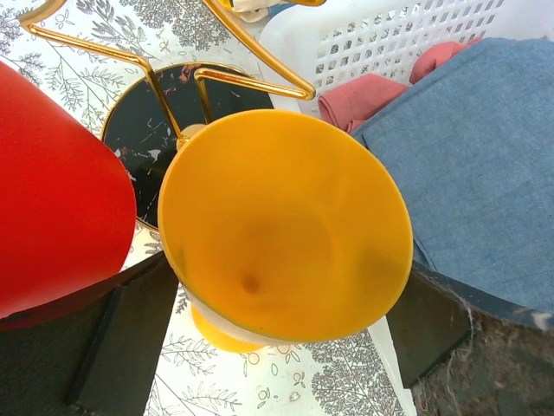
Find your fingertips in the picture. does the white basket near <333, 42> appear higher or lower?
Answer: Higher
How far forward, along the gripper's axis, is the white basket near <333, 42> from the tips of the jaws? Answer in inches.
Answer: ~6 in
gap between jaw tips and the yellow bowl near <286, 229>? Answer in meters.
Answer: ~0.01 m
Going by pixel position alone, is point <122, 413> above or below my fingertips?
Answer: Below
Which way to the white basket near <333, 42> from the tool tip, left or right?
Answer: Right
